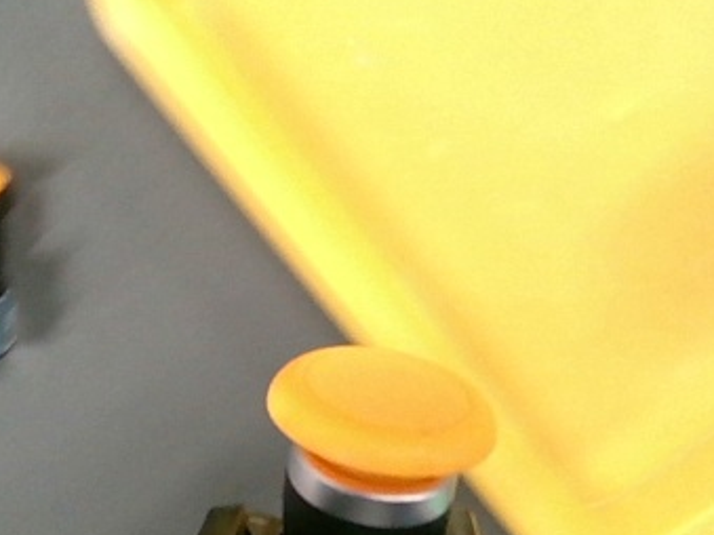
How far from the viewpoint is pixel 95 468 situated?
36.0 cm

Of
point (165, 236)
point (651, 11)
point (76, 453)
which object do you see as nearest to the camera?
point (651, 11)

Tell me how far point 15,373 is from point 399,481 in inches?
10.37

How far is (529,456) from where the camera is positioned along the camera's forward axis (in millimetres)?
345

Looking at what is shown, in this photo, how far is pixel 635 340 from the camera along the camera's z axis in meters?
0.34

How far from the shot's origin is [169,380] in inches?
13.76

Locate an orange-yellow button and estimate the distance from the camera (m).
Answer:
(380, 413), 0.139 m

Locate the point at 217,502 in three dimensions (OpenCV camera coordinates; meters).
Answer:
(-0.062, 0.105, 0.364)

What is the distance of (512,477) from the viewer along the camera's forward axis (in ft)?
1.07

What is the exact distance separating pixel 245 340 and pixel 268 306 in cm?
1.8

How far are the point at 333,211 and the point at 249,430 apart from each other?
0.348 feet

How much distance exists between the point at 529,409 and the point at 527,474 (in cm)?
2.9

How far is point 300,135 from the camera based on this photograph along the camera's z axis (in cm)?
31.8

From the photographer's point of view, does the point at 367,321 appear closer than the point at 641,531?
Yes

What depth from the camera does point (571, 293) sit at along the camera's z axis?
1.099 ft

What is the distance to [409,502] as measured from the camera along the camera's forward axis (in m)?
0.13

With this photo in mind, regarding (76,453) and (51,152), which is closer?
(51,152)

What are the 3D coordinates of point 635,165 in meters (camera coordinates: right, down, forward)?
(0.110, -0.040, 0.321)
